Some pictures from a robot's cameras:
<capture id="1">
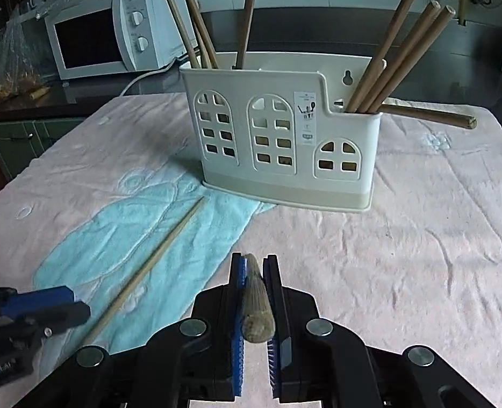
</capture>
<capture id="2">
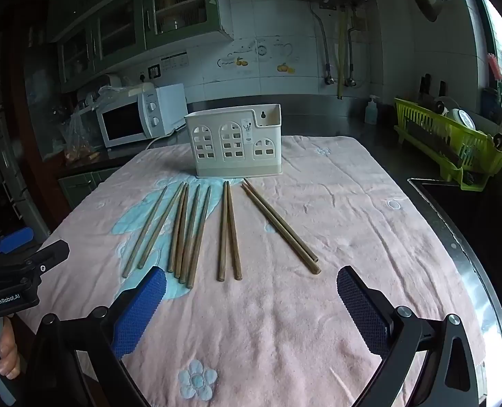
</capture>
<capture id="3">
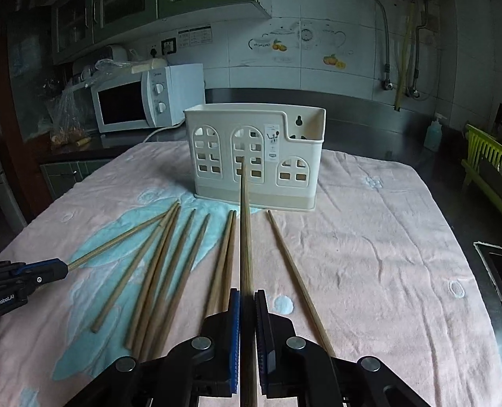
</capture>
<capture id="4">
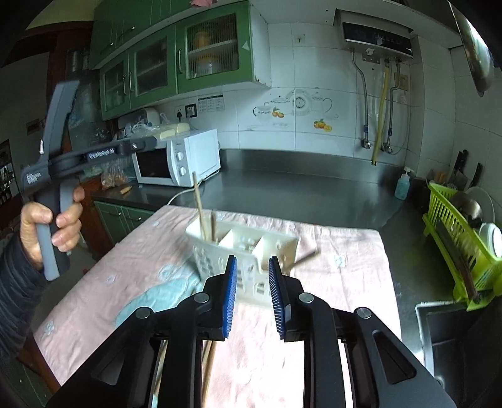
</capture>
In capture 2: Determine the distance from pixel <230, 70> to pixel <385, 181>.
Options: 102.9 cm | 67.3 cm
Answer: 102.9 cm
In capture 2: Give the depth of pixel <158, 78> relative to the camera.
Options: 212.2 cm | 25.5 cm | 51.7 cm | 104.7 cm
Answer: 104.7 cm
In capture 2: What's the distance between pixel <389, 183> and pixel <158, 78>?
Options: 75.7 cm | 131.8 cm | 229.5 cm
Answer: 131.8 cm
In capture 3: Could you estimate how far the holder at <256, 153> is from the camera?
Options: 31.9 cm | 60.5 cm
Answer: 31.9 cm
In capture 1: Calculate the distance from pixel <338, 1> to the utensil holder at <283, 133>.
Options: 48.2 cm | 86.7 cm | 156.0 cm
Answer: 86.7 cm
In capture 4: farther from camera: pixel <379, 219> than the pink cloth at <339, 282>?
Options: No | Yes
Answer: Yes
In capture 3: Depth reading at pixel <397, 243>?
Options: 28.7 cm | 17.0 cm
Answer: 28.7 cm
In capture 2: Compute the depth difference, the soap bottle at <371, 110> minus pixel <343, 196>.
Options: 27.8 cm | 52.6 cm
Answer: 52.6 cm
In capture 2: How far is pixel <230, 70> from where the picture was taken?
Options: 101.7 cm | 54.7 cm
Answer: 101.7 cm
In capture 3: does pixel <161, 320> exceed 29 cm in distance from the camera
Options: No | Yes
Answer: No
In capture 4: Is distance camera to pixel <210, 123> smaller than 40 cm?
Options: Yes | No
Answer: No
